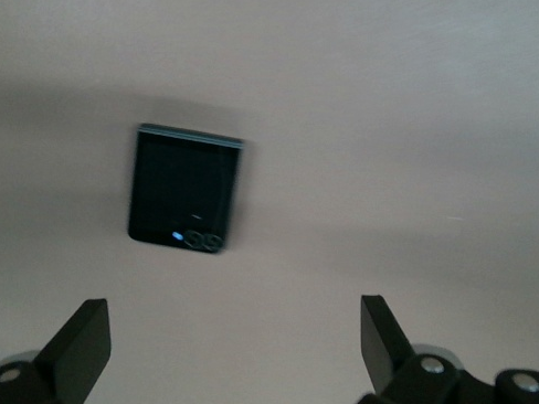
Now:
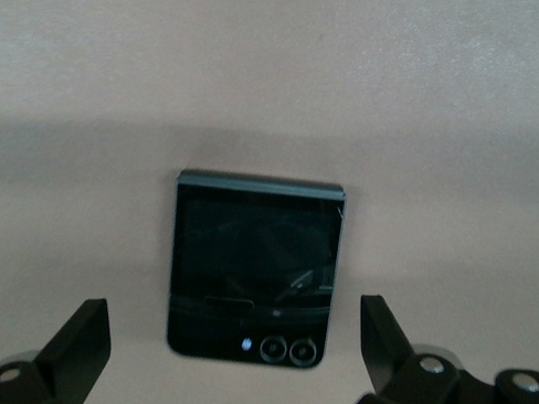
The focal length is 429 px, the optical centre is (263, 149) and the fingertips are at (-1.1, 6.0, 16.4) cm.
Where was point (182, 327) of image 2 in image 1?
[139, 223]
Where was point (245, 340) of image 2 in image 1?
[176, 233]
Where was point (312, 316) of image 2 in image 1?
[217, 218]
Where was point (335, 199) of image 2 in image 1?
[236, 147]
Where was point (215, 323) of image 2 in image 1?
[158, 221]
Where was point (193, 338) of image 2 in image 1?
[145, 229]
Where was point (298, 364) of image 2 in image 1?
[210, 250]
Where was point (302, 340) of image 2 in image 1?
[211, 234]
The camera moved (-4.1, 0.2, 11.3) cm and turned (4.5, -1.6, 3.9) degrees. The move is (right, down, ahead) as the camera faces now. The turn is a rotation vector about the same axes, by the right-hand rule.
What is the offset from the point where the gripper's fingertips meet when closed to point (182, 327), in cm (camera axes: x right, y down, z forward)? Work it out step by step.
In image 1: (139, 223)
Lens distortion: small
With the camera's turn undone = (139, 223) rotated by (-4.5, 1.6, -3.9) degrees = (156, 266)
Parallax in y = 266 - 327 = -61 px
Pixels from centre = 266 - 149 = 117 px
Depth = (focal length × move down - pixels from centre × move ahead) / parallax = (429 × 0.2 - 117 × 11.3) / (-61) = (85.8 - 1322.1) / (-61) = -1236.3 / (-61) = 20.3 cm
Right of the camera = (x - centre x) × depth / focal length = (182 - 263) × 20.3 / 429 = -3.8 cm
Down from the camera = (y - centre y) × depth / focal length = (327 - 149) × 20.3 / 429 = 8.4 cm
From the fingertips = (right, down, depth) - fingertips = (-3.8, 8.4, 20.3) - (-1.1, 6.0, 16.4) = (-2.7, 2.4, 3.9) cm
Is that point where the fingertips would close? no
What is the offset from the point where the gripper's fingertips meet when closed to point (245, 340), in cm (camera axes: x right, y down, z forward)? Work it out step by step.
In image 1: (176, 233)
Lens distortion: small
With the camera's turn undone = (176, 233) rotated by (-4.5, 1.6, -3.9) degrees = (194, 274)
Parallax in y = 274 - 340 = -66 px
Pixels from centre = 274 - 149 = 125 px
Depth = (focal length × move down - pixels from centre × move ahead) / parallax = (429 × 0.2 - 125 × 11.3) / (-66) = (85.8 - 1412.5) / (-66) = -1326.7 / (-66) = 20.1 cm
Right of the camera = (x - centre x) × depth / focal length = (245 - 263) × 20.1 / 429 = -0.8 cm
Down from the camera = (y - centre y) × depth / focal length = (340 - 149) × 20.1 / 429 = 8.9 cm
From the fingertips = (right, down, depth) - fingertips = (-0.8, 8.9, 20.1) - (-1.1, 6.0, 16.4) = (0.3, 2.9, 3.7) cm
Is that point where the fingertips would close? no
